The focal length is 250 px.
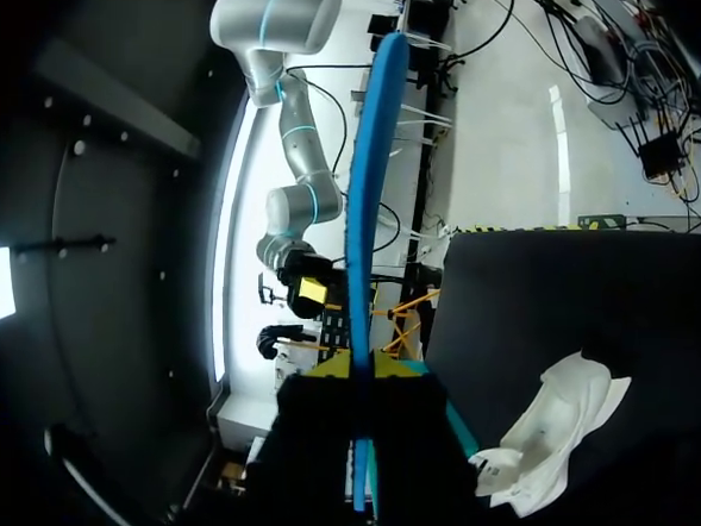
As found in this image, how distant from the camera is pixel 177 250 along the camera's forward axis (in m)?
2.649

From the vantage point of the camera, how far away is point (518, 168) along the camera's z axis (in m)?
1.311

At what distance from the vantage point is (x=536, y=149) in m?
1.107

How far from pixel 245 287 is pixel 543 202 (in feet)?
10.613

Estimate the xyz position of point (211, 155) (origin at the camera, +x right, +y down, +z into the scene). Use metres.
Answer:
(-1.741, -1.333, 2.566)

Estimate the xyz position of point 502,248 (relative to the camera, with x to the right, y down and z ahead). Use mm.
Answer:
(297, -29, 426)

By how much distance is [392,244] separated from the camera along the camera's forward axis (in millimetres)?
3188

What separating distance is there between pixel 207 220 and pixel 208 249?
349mm

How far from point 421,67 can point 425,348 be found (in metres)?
3.239

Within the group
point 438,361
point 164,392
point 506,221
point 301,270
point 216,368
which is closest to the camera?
point 301,270

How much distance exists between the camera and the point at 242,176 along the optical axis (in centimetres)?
292.5

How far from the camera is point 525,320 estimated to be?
329 mm

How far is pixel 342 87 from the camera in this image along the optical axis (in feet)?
9.119

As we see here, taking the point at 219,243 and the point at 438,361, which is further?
the point at 219,243

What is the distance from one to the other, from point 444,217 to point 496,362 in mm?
2394

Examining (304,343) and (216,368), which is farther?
(216,368)

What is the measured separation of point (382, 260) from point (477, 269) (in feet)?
8.785

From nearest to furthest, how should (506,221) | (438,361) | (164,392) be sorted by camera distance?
(438,361) < (506,221) < (164,392)

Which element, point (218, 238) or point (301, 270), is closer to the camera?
point (301, 270)

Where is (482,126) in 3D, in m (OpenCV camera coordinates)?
(1.157, -1.209, 1.755)

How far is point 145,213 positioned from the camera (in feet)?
6.799

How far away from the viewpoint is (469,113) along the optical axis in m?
1.987

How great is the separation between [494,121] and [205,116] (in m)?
3.319
